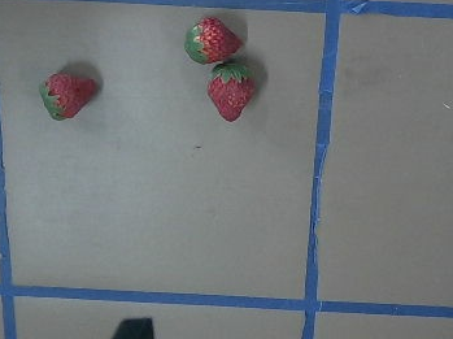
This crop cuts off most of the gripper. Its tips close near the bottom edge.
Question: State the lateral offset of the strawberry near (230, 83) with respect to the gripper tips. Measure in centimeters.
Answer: 5.4 cm to the left

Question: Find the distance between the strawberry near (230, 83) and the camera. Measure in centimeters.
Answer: 40.6 cm

